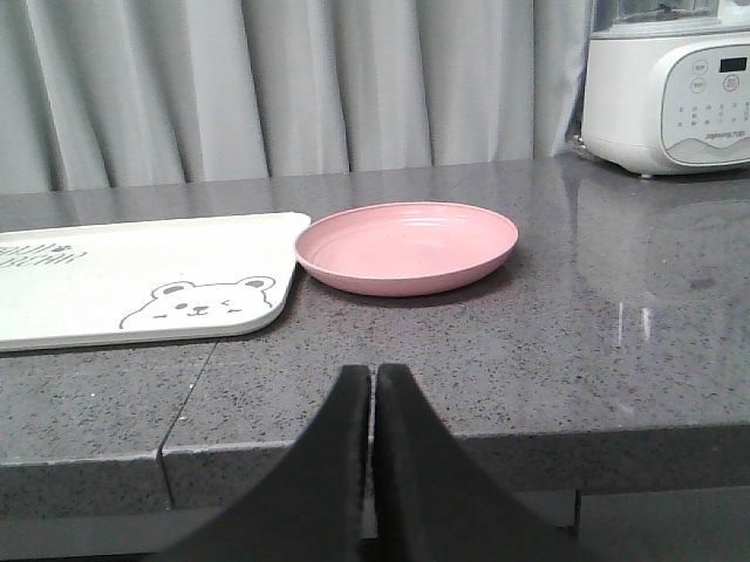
Ignoring left-right and up-down, how far ahead of the fingers along the approach axis is the tray seen at (185, 278) (cm)? Answer in a sentence.
Projected onto the approach axis, the distance from the fingertips to the tray seen at (185, 278) comes to 38 centimeters.
How long is a straight line from the fingertips to the pink plate (cm)? Answer in a sentence.
Measured at the fingertips, my distance to the pink plate is 43 centimeters.
State the lateral offset of the tray seen at (185, 278) with respect to the gripper tips. Answer in cm. Answer in a sentence.
The left/right displacement of the tray seen at (185, 278) relative to the tool tip is 16 centimeters to the left.
